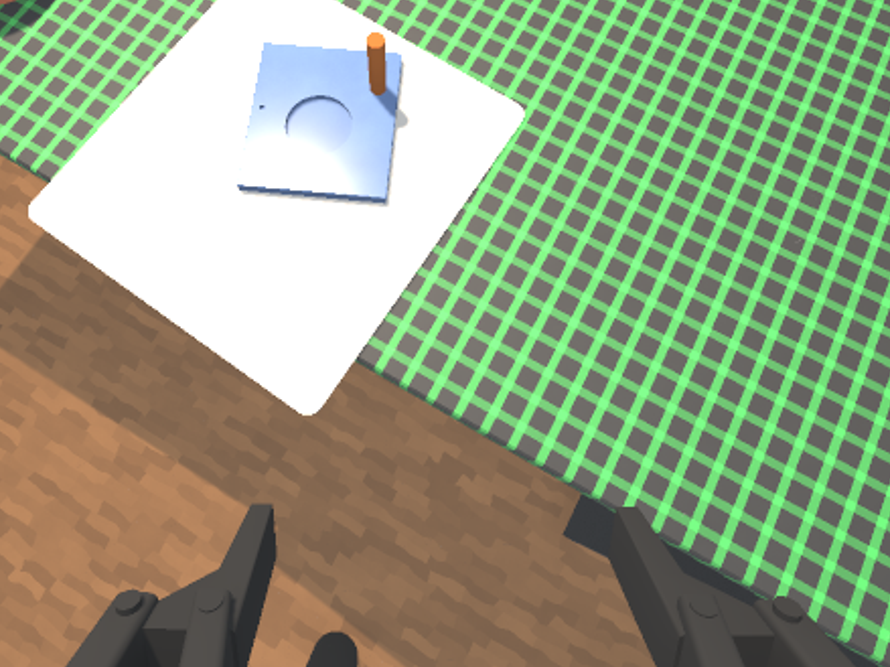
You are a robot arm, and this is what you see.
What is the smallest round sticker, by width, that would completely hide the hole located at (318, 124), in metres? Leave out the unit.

0.053

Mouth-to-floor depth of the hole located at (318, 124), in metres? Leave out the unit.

0.005

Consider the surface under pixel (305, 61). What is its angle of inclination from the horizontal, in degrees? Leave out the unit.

0

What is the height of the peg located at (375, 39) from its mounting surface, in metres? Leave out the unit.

0.058

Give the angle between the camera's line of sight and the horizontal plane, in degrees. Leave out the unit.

78

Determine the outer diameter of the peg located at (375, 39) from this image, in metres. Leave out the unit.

0.014

